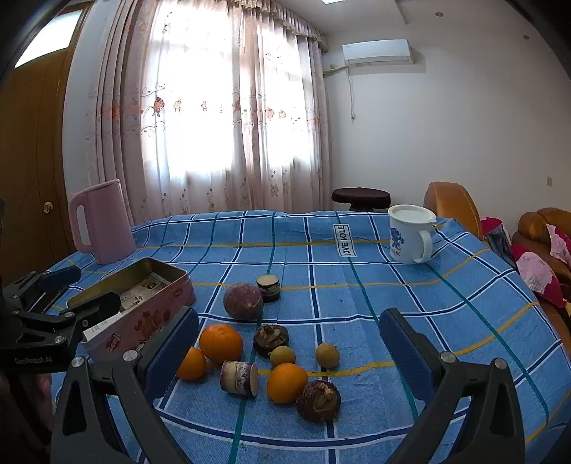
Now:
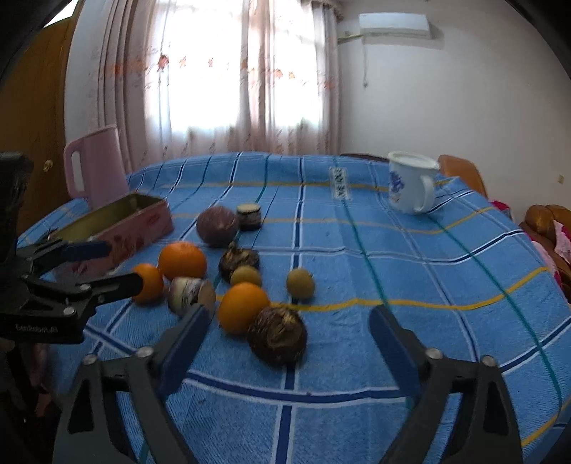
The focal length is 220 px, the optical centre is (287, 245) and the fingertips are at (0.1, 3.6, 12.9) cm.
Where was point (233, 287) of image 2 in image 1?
[276, 368]
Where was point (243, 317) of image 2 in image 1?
[290, 392]
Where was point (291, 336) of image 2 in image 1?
[331, 403]
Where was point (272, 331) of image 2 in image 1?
[316, 401]
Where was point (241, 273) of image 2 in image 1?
[279, 354]
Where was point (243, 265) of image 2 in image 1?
[279, 344]
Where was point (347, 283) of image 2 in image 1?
[364, 350]
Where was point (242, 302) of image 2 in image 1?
[287, 380]
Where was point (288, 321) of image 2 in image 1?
[328, 393]
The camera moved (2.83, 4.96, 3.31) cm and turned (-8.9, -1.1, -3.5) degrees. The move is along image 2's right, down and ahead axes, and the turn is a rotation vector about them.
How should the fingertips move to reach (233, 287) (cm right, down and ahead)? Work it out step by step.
In image 1: (276, 368)
Lens distortion: large, but it mostly cancels out here
Without the rotation = (276, 368) rotated by (8.9, 1.1, 3.5) degrees = (275, 326)
Parallax in x = 275 - 233 = 42 px
Pixels from centre = 275 - 287 = -12 px
Depth = (focal length * move right - pixels from centre * move ahead) / parallax = (220 * 2.83 - (-12) * 3.31) / 42 = (622.6 - (-39.72)) / 42 = 662.32 / 42 = 15.8 cm
Right of the camera ≈ -4.1 cm
Down from the camera ≈ 3.1 cm
From the fingertips = (right, down, depth) - fingertips = (-4.1, 3.1, 15.8) - (0.1, 3.6, 12.9) = (-4.2, -0.5, 2.9) cm
If I closed now, would that point be between the fingertips? no
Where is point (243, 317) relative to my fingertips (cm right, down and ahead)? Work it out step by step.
In image 1: (290, 392)
Lens distortion: large, but it mostly cancels out here
Without the rotation = (290, 392) rotated by (8.9, 1.1, 3.5) degrees = (287, 347)
Parallax in x = 287 - 243 = 44 px
Pixels from centre = 287 - 287 = 0 px
Depth = (focal length * move right - pixels from centre * move ahead) / parallax = (220 * 2.83 - 0 * 3.31) / 44 = (622.6 - 0) / 44 = 622.6 / 44 = 14.2 cm
Right of the camera ≈ -3.0 cm
Down from the camera ≈ 4.9 cm
From the fingertips = (right, down, depth) - fingertips = (-3.0, 4.9, 14.2) - (0.1, 3.6, 12.9) = (-3.1, 1.3, 1.3) cm
If I closed now, would that point be between the fingertips? maybe
